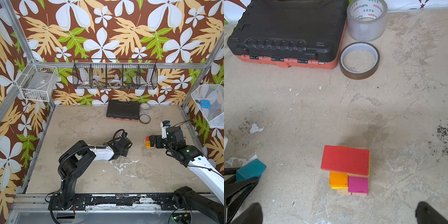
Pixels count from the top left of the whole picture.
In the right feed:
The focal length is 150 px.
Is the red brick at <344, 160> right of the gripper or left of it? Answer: Hmm, right.
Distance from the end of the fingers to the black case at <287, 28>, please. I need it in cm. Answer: It's 38.0 cm.
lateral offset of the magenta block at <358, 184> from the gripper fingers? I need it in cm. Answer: 3.2 cm to the right, roughly.
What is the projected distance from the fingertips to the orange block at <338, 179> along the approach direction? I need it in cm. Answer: 11.0 cm ahead.
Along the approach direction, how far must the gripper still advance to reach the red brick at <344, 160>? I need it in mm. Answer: Approx. 96 mm.
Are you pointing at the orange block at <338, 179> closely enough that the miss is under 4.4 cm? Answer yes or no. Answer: No.
